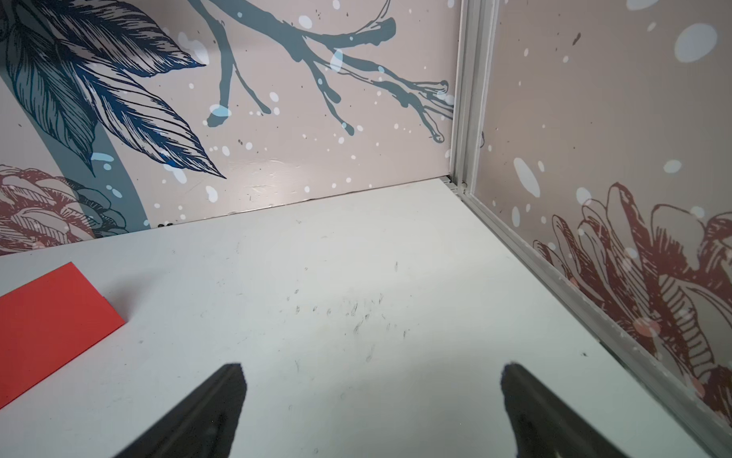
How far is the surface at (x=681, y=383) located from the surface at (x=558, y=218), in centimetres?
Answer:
The 3D distance between the surface at (x=681, y=383) and the surface at (x=558, y=218) comes to 18.9 centimeters.
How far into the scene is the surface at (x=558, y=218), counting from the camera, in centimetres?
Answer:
The camera is separated from the surface at (x=558, y=218) by 36.2 centimeters.
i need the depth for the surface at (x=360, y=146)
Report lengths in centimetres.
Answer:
The distance between the lens and the surface at (x=360, y=146) is 52.0 centimeters.
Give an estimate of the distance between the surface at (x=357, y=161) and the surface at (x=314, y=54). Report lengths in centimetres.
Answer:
The real-world distance between the surface at (x=357, y=161) and the surface at (x=314, y=54) is approximately 18.4 centimeters.
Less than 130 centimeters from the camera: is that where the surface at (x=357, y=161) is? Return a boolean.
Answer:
True
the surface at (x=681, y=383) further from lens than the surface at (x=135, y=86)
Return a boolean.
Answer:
False
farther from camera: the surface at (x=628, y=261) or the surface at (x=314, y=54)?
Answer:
Comparing the surface at (x=628, y=261) with the surface at (x=314, y=54), the object at greater depth is the surface at (x=314, y=54).
